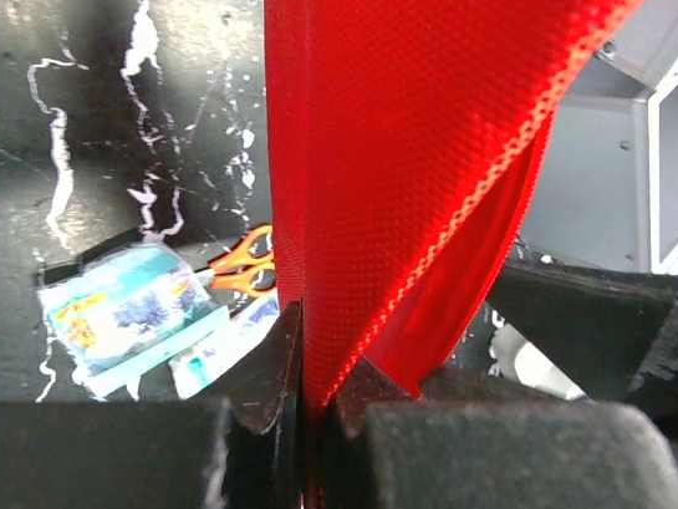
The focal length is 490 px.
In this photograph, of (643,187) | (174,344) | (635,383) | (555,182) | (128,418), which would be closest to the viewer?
(128,418)

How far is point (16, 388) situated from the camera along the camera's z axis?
230mm

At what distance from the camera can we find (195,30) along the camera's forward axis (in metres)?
0.224

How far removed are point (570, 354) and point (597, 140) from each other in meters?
0.174

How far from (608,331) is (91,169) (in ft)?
0.716

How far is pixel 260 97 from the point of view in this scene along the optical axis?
0.834 feet

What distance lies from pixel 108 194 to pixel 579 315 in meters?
0.204

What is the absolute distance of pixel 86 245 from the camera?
0.227 m

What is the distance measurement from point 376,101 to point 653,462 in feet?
0.179

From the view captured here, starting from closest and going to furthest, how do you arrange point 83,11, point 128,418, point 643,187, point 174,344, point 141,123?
point 128,418, point 83,11, point 141,123, point 174,344, point 643,187

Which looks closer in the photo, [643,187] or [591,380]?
[591,380]

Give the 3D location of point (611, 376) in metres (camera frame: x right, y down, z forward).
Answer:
(0.092, 0.041, 0.169)

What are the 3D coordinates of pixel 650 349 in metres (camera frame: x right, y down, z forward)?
(0.098, 0.030, 0.156)

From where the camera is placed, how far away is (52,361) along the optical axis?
236 mm

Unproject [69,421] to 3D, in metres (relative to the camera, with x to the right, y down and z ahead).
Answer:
(-0.018, 0.011, 0.032)

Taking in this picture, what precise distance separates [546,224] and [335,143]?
0.351m

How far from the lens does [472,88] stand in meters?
0.060

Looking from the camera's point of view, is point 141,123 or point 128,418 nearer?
point 128,418

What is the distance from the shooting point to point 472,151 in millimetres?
61

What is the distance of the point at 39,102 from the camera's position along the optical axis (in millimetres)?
197

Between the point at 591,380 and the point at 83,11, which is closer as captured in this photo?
the point at 591,380

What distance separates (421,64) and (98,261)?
0.205m

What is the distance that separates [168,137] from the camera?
233mm
